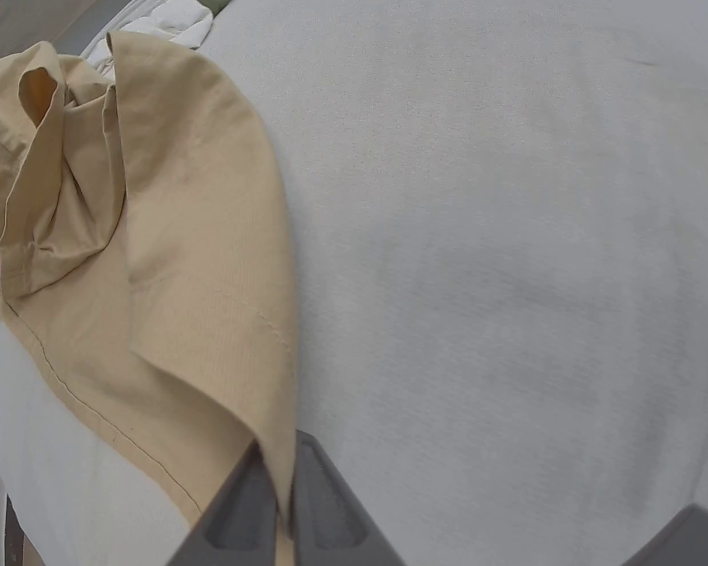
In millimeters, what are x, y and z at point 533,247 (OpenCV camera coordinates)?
(65, -12, 102)

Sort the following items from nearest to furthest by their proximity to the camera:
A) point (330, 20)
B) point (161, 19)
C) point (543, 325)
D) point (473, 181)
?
point (543, 325), point (473, 181), point (330, 20), point (161, 19)

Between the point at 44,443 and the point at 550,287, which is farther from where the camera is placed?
the point at 44,443

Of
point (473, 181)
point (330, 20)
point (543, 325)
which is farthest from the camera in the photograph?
point (330, 20)

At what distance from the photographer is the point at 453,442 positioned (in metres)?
0.089

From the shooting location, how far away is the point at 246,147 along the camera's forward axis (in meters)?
0.127

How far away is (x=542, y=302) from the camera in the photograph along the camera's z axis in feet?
0.317

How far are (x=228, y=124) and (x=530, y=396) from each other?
0.172 metres

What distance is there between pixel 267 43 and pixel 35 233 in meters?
0.229

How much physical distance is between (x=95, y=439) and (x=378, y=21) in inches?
12.19

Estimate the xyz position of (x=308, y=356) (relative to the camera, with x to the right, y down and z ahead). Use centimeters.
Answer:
(-1.6, 2.7, 10.8)

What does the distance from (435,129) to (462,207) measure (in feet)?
0.136

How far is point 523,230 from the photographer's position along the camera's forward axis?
105mm

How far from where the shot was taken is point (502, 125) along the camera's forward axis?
0.119 metres

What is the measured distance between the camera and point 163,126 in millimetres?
128

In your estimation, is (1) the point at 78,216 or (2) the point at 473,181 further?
(1) the point at 78,216

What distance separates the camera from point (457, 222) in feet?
0.365

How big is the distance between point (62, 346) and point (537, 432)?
0.246 m

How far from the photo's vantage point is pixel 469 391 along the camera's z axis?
9.3cm

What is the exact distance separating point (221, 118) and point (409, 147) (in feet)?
0.314

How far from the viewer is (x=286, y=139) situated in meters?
0.145

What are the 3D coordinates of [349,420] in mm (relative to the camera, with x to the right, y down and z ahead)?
(0, 47, 98)
